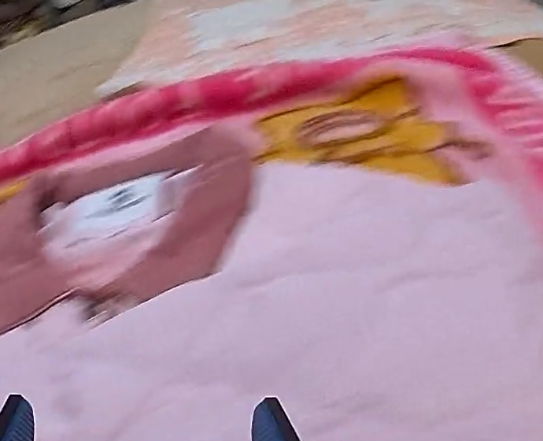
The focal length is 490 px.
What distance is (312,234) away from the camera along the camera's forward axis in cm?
28.6

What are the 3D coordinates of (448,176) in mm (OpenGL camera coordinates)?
(142, 37, -365)

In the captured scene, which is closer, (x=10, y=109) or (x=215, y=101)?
(x=215, y=101)

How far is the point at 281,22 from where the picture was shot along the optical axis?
31.75 inches

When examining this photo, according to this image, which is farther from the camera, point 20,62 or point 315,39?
point 20,62

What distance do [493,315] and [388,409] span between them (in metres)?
0.07

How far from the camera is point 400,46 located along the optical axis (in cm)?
61.0

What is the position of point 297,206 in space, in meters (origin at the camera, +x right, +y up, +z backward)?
(0.017, 0.009, -0.317)

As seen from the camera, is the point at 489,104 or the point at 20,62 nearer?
the point at 489,104

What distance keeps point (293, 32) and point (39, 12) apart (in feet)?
6.50

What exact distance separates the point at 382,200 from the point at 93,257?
208 mm

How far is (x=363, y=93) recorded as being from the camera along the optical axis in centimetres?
48.2

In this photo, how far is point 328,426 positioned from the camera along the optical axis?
0.18m

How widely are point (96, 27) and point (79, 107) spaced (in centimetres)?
65.7

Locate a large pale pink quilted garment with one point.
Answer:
[226, 339]

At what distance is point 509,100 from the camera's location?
0.43 metres

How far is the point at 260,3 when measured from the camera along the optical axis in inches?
38.07

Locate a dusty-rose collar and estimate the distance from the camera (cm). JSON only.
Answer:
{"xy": [123, 236], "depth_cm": 34.7}

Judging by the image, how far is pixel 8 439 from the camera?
0.276 feet
